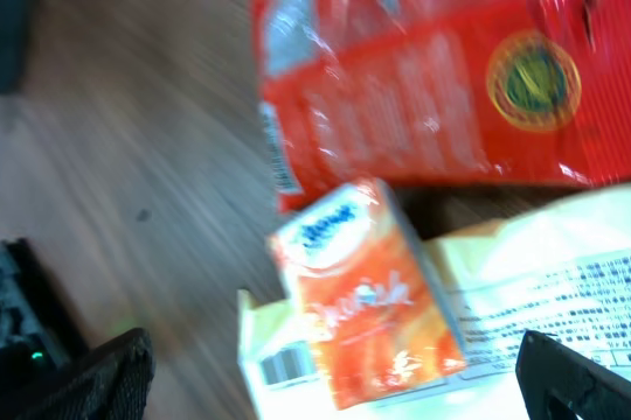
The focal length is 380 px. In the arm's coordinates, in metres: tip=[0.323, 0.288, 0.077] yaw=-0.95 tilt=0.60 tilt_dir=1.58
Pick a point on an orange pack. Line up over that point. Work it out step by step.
Orange pack: at (358, 274)
Spot straight below the gripper: (391, 302)
Offset right in the picture: about -0.013 m
Offset up in the picture: about 0.008 m
Picture right, in the arm's axes = (cos(yaw), sin(yaw)) = (cos(-0.95), sin(-0.95)) = (0.582, -0.813)
Picture up, in the arm's axes = (-sin(yaw), cos(yaw)) = (0.813, 0.582)
Move = offset right * picture right + offset up * picture up = -0.013 * (0.582, -0.813) + 0.008 * (0.813, 0.582) = (-0.001, 0.015) m
New position = tip + move = (0.323, 0.288) + (-0.001, 0.015) = (0.322, 0.303) m
Distance to move = sqrt((-0.001)^2 + 0.015^2) = 0.015 m
Lined up already (within 0.02 m)? 0.015 < 0.02, so yes
